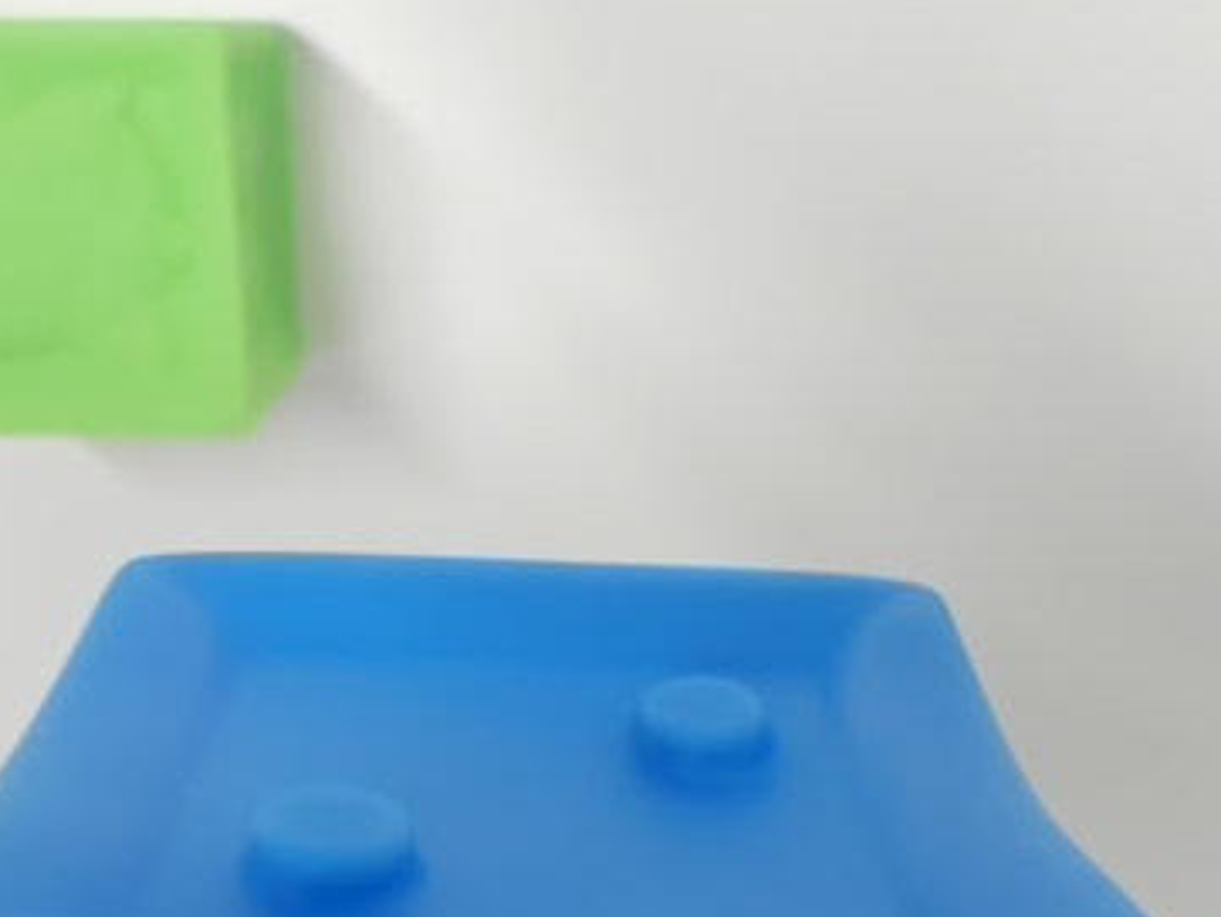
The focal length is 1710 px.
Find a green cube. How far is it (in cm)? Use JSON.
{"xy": [59, 191], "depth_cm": 22.8}
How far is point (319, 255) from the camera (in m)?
0.279
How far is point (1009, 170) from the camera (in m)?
0.276
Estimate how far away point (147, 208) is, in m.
0.229
